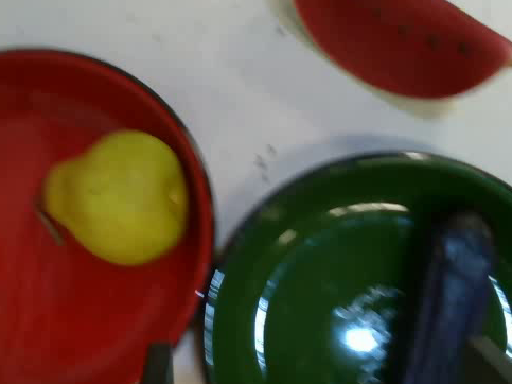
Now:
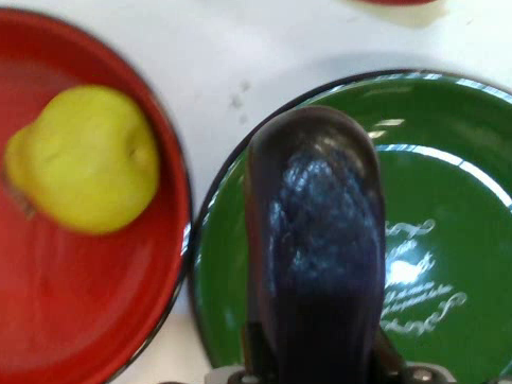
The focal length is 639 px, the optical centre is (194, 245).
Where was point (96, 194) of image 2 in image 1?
[131, 226]
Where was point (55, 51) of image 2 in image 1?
[102, 95]
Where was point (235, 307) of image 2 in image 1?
[241, 351]
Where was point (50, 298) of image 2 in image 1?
[62, 323]
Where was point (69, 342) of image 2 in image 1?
[75, 368]
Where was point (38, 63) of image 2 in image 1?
[83, 104]
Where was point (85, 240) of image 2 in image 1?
[104, 271]
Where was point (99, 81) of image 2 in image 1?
[139, 127]
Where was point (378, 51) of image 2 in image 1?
[393, 136]
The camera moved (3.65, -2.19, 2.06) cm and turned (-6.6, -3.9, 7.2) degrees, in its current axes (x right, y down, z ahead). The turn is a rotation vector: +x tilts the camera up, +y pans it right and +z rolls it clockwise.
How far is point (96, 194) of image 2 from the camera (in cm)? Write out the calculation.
Same point in image 1: (131, 226)
Lens distortion: small
Without the rotation = (131, 226) rotated by (6.6, 3.9, -7.2) degrees = (168, 158)
Shift in x = 168 - 96 = 72 px
Pixels from centre = 168 - 194 = -26 px
Depth = (focal length × move right - pixels from centre × move ahead) / shift = (639 × 3.65 - (-26) × 2.06) / 72 = (2332.35 - (-53.56)) / 72 = 2385.91 / 72 = 33.1 cm
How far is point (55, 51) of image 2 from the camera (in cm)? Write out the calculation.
Same point in image 1: (102, 95)
Lens distortion: small
Without the rotation = (102, 95) rotated by (6.6, 3.9, -7.2) degrees = (120, 27)
Shift in x = 120 - 55 = 65 px
Pixels from centre = 120 - 194 = -74 px
Depth = (focal length × move right - pixels from centre × move ahead) / shift = (639 × 3.65 - (-74) × 2.06) / 65 = (2332.35 - (-152.44)) / 65 = 2484.79 / 65 = 38.2 cm
